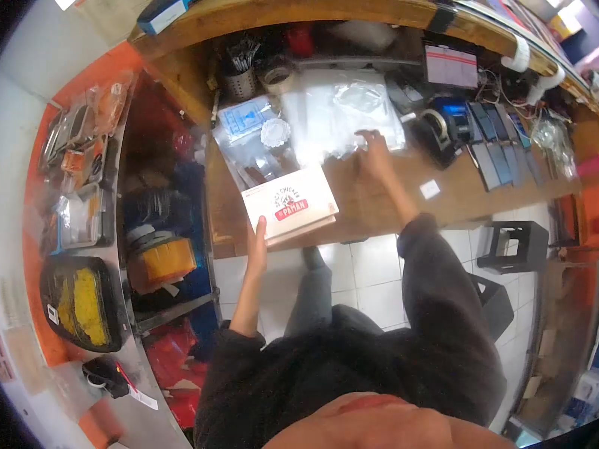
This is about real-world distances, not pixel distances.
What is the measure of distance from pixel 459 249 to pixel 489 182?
1031mm

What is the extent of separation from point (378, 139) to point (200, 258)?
47.23 inches

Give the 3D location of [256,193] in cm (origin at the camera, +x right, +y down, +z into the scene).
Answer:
(-8.8, -6.2, 46.0)

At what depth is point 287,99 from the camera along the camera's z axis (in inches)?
23.59

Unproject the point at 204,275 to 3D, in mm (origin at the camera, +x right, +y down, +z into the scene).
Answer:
(-585, 314, 1315)

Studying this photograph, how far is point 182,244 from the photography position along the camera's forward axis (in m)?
1.203

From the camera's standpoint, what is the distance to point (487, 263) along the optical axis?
124.5 centimetres

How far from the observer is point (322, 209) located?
0.457m

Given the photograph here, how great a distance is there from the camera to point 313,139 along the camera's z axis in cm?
57.7

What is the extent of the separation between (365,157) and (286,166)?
0.207 metres

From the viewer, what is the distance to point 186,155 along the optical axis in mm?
1278

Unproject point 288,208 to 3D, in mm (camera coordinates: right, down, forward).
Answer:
(-23, -31, 455)

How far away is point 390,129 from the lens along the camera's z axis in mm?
557

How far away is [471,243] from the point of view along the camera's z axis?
134.4cm

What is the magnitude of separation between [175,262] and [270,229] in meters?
0.996

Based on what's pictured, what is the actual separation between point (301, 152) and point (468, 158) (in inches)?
21.37

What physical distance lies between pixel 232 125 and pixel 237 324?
502mm

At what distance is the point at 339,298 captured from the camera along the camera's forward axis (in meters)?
1.347
